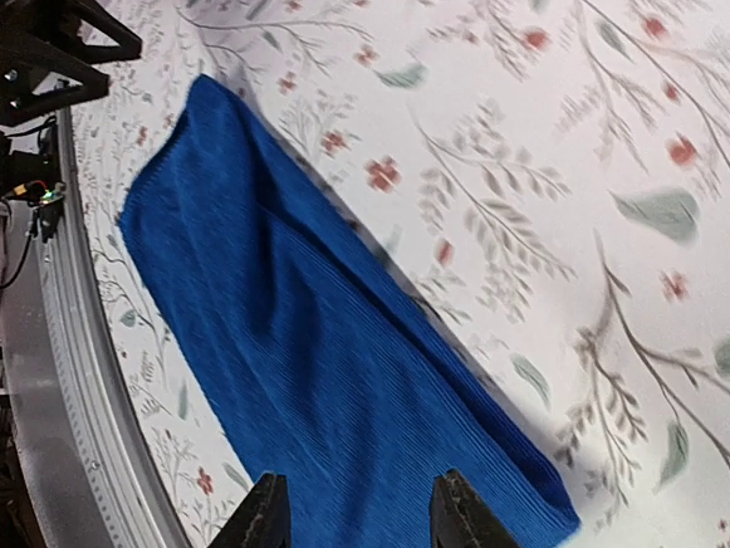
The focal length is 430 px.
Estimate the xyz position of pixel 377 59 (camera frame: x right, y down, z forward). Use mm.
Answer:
(7, -108, 198)

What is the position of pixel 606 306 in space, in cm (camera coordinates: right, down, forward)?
(8.8, 1.2, 13.8)

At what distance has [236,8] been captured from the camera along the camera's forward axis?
0.889 feet

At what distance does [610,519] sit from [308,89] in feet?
0.83

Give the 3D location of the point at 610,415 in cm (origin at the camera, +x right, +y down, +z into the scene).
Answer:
(9.0, 5.2, 13.4)

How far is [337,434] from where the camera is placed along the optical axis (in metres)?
0.18

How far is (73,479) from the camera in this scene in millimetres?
401

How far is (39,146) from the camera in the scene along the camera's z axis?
50.7 centimetres

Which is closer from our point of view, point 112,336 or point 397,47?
point 397,47

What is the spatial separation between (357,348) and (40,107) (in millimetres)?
236

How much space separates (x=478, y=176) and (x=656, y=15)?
108 mm

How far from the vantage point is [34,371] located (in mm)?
497

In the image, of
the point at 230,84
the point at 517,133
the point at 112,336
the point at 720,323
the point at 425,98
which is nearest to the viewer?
the point at 720,323

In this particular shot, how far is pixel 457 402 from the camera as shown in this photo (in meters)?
0.16

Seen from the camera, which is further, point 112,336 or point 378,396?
point 112,336

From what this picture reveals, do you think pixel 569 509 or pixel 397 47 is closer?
pixel 569 509

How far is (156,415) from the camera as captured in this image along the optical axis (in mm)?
287

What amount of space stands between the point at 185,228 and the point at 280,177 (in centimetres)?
7.5

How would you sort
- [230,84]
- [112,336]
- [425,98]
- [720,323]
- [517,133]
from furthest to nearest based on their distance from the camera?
[112,336], [230,84], [425,98], [517,133], [720,323]

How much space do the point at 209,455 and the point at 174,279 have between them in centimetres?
11.8

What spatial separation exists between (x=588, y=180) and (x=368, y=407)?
0.422ft

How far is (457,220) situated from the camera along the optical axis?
6.79 inches

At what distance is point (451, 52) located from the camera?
0.18m
